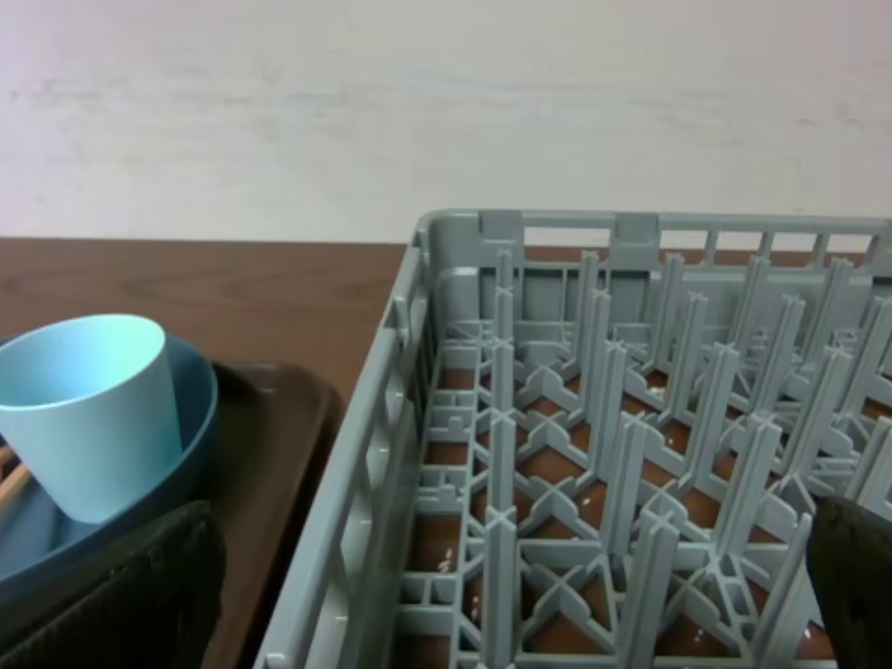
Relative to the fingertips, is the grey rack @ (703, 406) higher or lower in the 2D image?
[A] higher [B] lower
A
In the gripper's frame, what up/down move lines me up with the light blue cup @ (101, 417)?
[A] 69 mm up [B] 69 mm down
B
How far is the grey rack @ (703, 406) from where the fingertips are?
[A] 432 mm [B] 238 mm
B
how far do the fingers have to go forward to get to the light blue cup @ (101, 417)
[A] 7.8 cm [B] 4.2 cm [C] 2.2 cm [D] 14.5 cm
D
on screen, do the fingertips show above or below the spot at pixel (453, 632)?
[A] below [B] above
B
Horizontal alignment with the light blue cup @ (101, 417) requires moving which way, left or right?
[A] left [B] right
A
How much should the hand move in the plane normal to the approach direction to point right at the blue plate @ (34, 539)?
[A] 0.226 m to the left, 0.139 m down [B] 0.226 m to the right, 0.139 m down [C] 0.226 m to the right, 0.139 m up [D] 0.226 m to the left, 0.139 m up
A
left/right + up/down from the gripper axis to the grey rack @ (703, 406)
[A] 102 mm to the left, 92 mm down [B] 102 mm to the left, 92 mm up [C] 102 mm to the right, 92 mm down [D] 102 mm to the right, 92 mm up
C
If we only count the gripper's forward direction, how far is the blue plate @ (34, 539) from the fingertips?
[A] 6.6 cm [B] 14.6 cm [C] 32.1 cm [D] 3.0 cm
B
